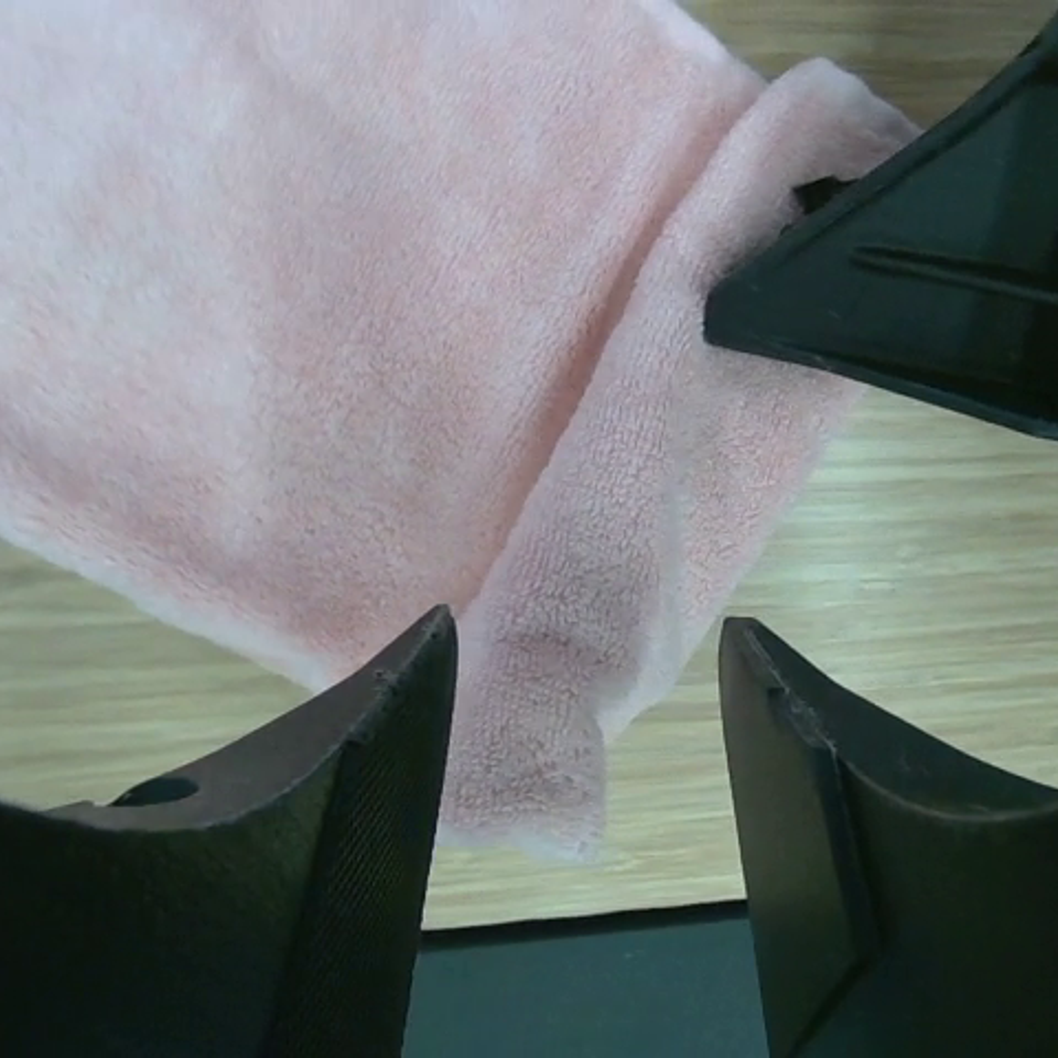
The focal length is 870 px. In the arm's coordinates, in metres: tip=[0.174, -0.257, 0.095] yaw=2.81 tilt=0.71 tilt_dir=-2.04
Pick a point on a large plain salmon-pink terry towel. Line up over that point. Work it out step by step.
Large plain salmon-pink terry towel: pixel (307, 298)
Spot straight below the gripper: (585, 612)
Offset right in the image ≈ -0.062 m
Offset up in the image ≈ 0.064 m
Image right, in the arm's axes = (cos(yaw), sin(yaw)) = (cos(2.81), sin(2.81)) = (-0.946, 0.326)
Image up, in the arm's axes = (-sin(yaw), cos(yaw)) = (-0.326, -0.946)
Move = offset right · image right + offset up · image up = -0.062 · (-0.946, 0.326) + 0.064 · (-0.326, -0.946) = (0.038, -0.081) m
Target = tip + move = (0.174, -0.257) + (0.038, -0.081) = (0.212, -0.338) m
Distance to move = √(0.038² + (-0.081)²) = 0.089 m
Lined up to begin with (within 0.02 m)? 0.089 ≥ 0.02, so no
